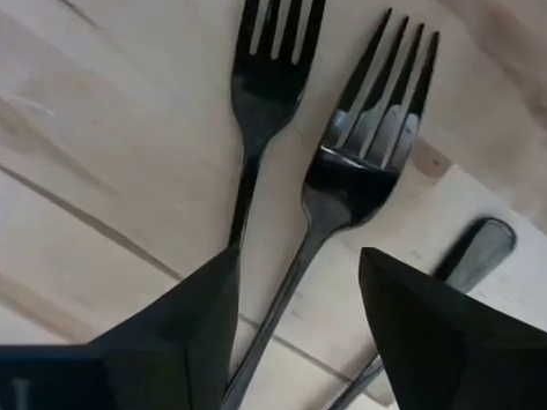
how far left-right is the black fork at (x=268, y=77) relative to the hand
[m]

0.012 meters left.

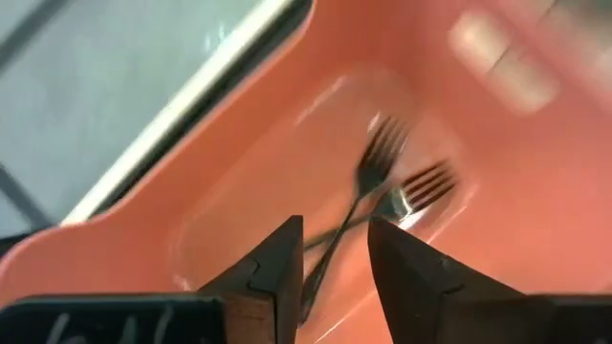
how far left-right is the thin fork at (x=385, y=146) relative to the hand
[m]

0.050 meters right.

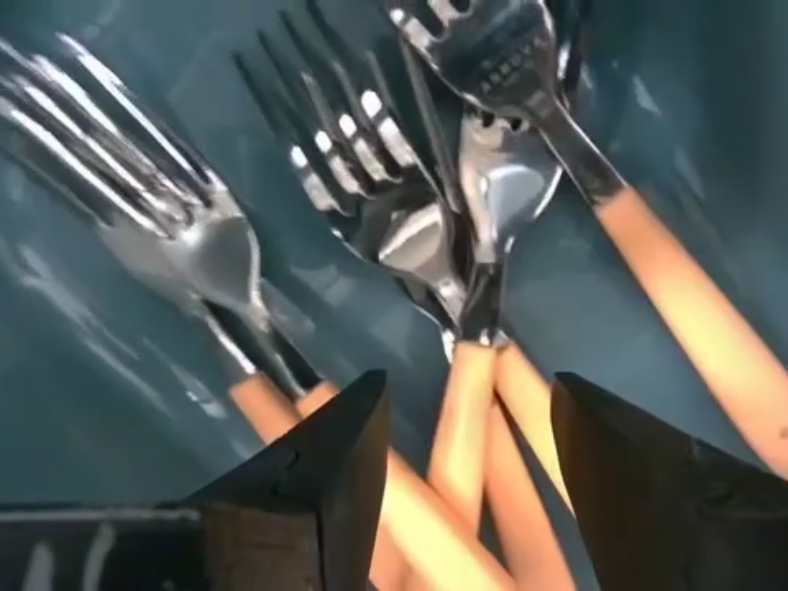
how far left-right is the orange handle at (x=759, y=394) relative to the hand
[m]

0.075 meters right.

